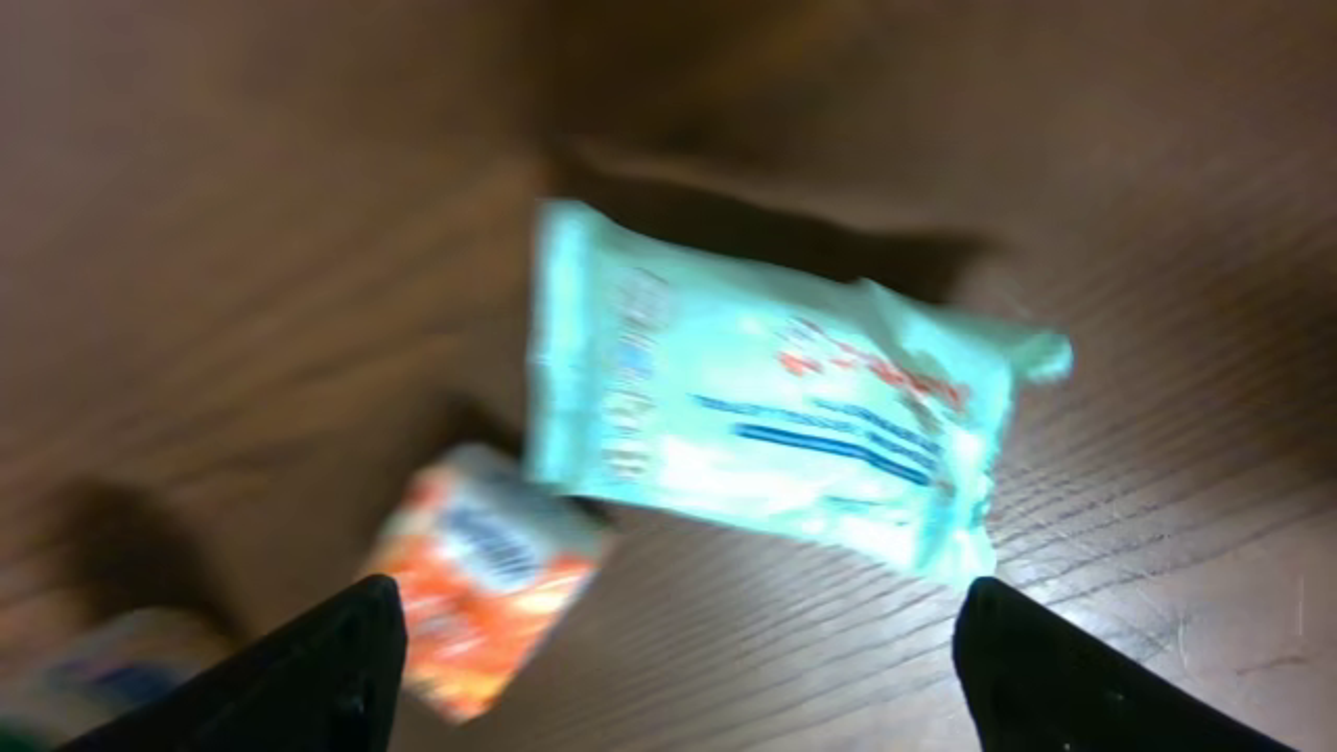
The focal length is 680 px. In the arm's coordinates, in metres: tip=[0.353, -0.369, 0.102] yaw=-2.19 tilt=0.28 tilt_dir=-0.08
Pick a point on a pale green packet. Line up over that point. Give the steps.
Pale green packet: pixel (773, 400)
Spot straight below the gripper: (714, 447)
Offset right in the picture ~ 0.015 m
Offset up in the picture ~ 0.014 m
Picture right, in the arm's axes = (cos(yaw), sin(yaw)) = (cos(-2.19), sin(-2.19)) = (-0.580, -0.814)
Picture up, in the arm's axes = (-sin(yaw), cos(yaw)) = (0.814, -0.580)
Move = offset right * picture right + offset up * picture up = 0.015 * (-0.580, -0.814) + 0.014 * (0.814, -0.580) = (0.003, -0.020) m
Goal = tip + move = (0.353, -0.369) + (0.003, -0.020) = (0.356, -0.389) m
Length of the move = sqrt(0.003**2 + (-0.020)**2) = 0.02022 m
Lined up before the move (within 0.02 m)? 0.02022 >= 0.02, so no
